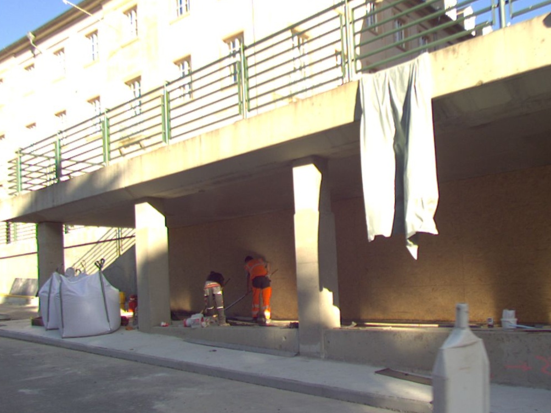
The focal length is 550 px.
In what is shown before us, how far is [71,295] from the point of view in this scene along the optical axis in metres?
10.4

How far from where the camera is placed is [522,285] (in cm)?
946

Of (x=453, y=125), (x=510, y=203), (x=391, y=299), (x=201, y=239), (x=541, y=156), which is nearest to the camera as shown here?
(x=453, y=125)

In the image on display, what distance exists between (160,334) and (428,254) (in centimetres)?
541

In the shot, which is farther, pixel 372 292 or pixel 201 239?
pixel 201 239

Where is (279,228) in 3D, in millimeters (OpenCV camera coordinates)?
(107, 551, 13646)

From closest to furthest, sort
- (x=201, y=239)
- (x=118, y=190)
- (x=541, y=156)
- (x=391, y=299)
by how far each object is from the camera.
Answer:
(x=541, y=156), (x=118, y=190), (x=391, y=299), (x=201, y=239)

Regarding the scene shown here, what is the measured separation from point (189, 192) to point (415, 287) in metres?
4.87

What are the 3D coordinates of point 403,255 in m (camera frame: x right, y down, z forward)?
(2.66, 1.00, 11.21)

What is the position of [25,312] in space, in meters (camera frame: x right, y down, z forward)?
(-9.47, 3.94, 21.23)

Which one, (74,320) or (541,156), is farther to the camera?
(74,320)

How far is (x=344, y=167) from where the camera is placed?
29.9ft

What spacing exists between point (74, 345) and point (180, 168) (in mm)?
3909

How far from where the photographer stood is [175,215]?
1358 cm

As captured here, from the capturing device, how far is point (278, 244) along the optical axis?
1363 cm

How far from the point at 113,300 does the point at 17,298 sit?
50.9ft

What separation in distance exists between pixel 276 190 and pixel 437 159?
16.8 ft

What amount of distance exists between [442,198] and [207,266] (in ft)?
34.2

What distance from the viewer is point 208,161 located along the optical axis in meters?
8.68

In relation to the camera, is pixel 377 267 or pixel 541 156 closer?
pixel 541 156

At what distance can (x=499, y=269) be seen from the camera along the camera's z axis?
9762 mm

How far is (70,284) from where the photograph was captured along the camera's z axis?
11.8 meters

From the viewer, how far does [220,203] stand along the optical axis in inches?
478
